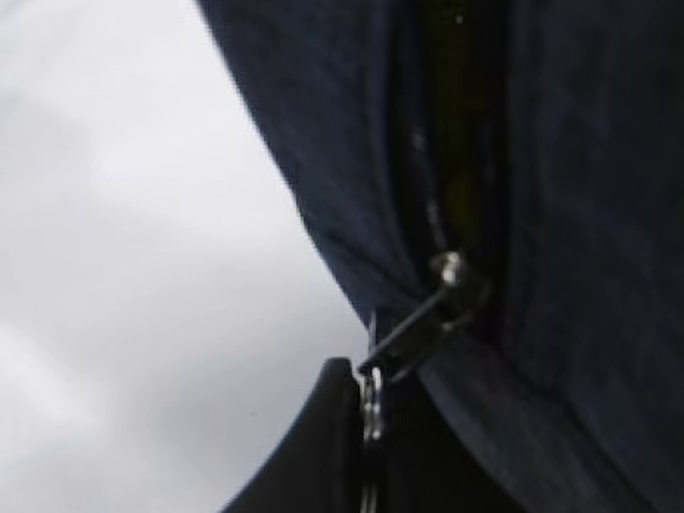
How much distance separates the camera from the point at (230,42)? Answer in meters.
~0.081 meters
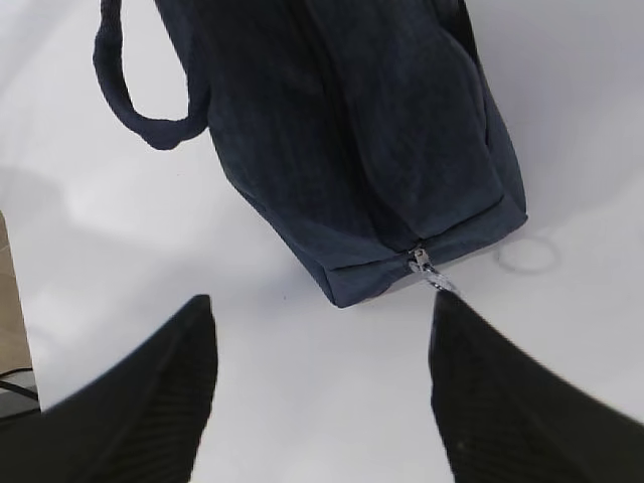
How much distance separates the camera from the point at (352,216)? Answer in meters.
~0.201 meters
